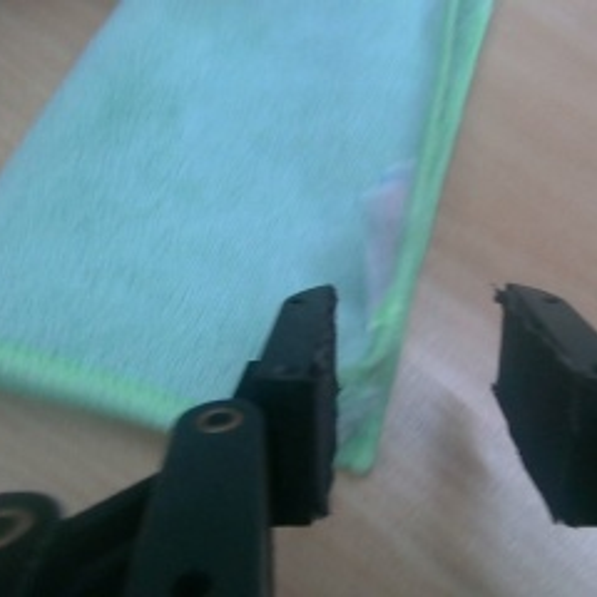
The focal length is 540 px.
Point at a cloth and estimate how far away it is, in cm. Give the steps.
Pixel: (217, 182)
Edge pixels: (26, 137), (425, 241)
Size in the image = √((425 - 26)² + (241 - 137)²) = 412 px
True size ≈ 12.9 cm
Distance from the camera = focal length · true size / size in the image = 540 · 12.9 / 412 = 16.9 cm
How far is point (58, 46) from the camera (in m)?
0.190
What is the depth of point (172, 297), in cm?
14.7
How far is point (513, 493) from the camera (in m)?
0.127
